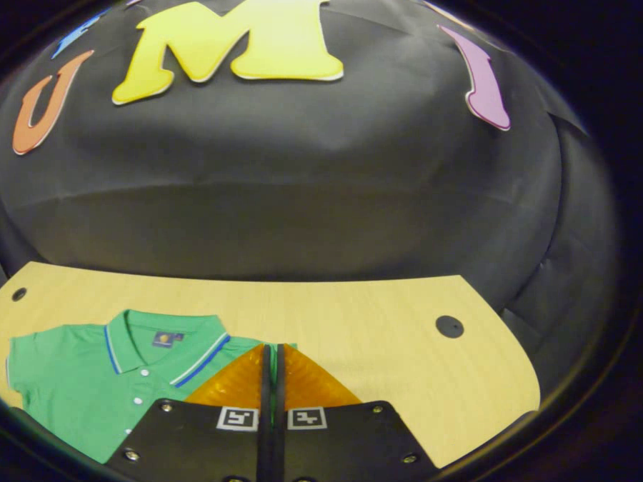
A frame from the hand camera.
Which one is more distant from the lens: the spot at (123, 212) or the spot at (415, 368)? The spot at (123, 212).
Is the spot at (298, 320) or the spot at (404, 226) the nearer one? The spot at (298, 320).
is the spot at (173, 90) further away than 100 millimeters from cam Yes.
